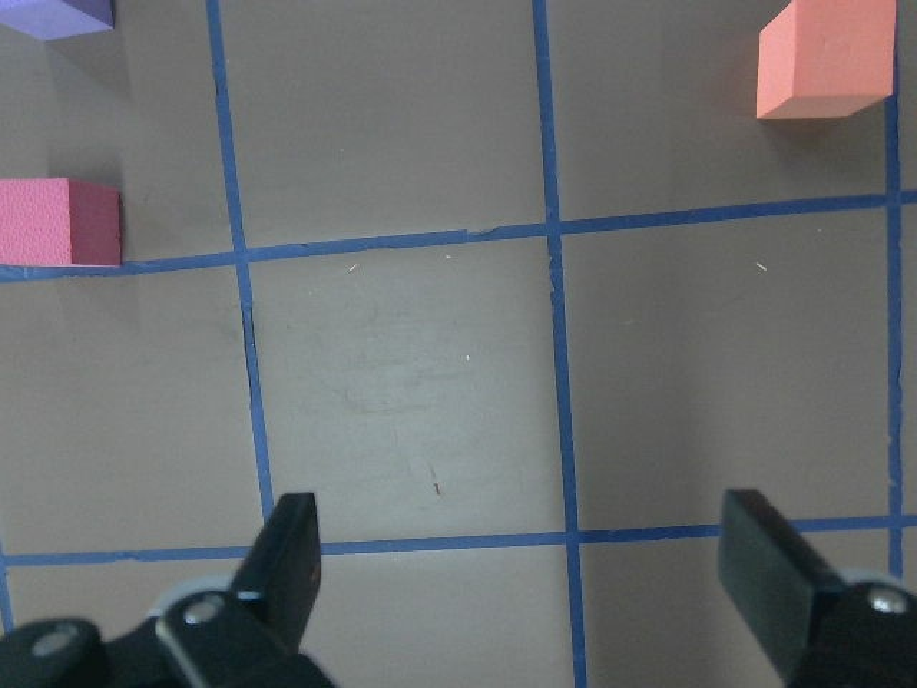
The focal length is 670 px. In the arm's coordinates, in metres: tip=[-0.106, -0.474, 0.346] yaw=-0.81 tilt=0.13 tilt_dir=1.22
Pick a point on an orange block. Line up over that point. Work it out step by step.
Orange block: at (826, 58)
Where the gripper would land: (523, 351)
Gap right in the picture ≈ 0.186 m
Gap up in the picture ≈ 0.187 m
Picture right, in the arm's axes = (cos(yaw), sin(yaw)) = (cos(-0.81), sin(-0.81)) = (0.689, -0.724)
Picture up, in the arm's axes = (-sin(yaw), cos(yaw)) = (0.724, 0.689)
Move = gap right × picture right + gap up × picture up = 0.186 × (0.689, -0.724) + 0.187 × (0.724, 0.689) = (0.264, -0.006) m
New position = tip + move = (-0.106, -0.474) + (0.264, -0.006) = (0.158, -0.480) m
Distance to move = √(0.264² + (-0.006)²) = 0.264 m
Lined up before moving (within 0.02 m)? 0.264 ≥ 0.02, so no
